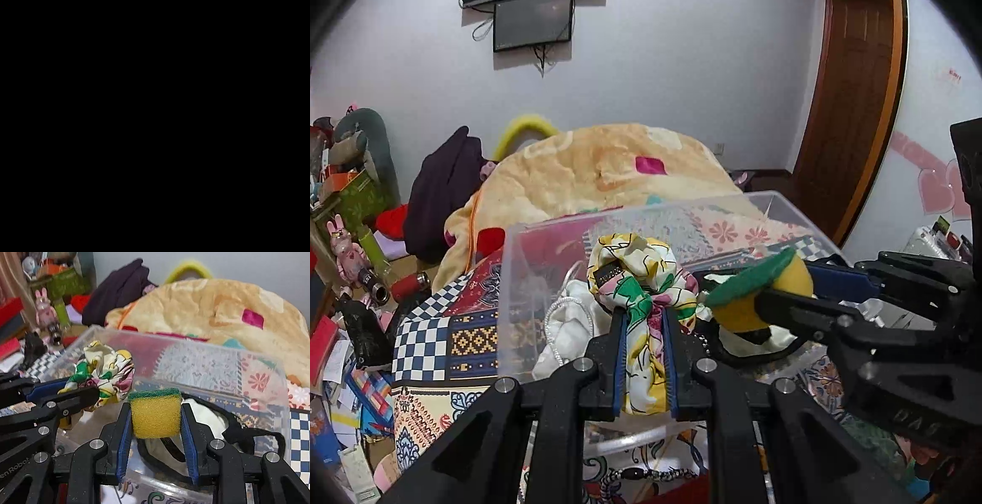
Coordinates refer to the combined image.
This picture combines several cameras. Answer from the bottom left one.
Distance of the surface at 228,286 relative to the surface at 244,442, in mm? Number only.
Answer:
666
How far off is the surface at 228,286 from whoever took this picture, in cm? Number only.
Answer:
62.0
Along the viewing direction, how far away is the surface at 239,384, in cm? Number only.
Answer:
24.1
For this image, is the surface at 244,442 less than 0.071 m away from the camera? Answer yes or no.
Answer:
no
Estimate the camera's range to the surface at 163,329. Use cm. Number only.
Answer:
61.5
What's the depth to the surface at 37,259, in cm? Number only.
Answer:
128.2
